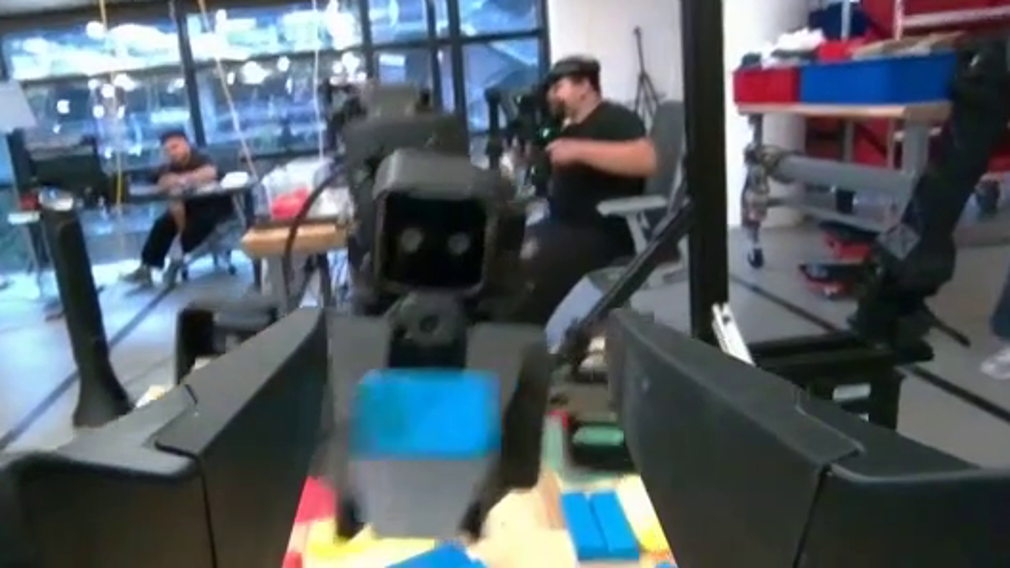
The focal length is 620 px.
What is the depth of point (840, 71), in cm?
260.0
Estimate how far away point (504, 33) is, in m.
4.26
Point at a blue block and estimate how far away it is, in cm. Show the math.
Location: (423, 414)
Edges: (352, 415), (498, 415)
Size in pixels = 498 − 352 = 146 px
True size ≈ 2.6 cm
Distance from the camera = focal length × true size / size in pixels = 620 × 2.6 / 146 = 11.0 cm
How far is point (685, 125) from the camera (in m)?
0.71
